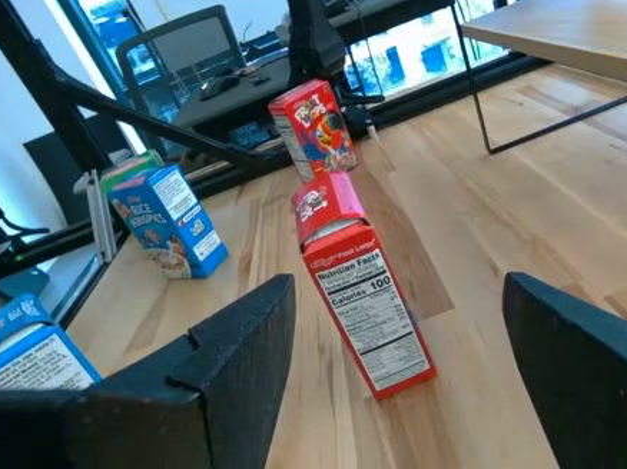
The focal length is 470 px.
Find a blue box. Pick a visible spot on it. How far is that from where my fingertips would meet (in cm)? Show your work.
Where the fingertips would meet: at (406, 291), depth ≈ 10.9 cm
Blue box: at (153, 199), depth ≈ 46.8 cm
Forward = object depth - fingertip depth = 46.8 - 10.9 = 35.9 cm
Right of the fingertips ≈ -22.0 cm
Down from the fingertips ≈ -3.2 cm
Distance = sqrt(forward^2 + right^2 + down^2) = sqrt(35.9^2 + (-22.0)^2 + (-3.2)^2) = 42.2 cm
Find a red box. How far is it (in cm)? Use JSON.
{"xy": [344, 255], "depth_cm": 23.6}
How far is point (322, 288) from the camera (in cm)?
24.4
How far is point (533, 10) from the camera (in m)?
0.400
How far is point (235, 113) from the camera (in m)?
1.079
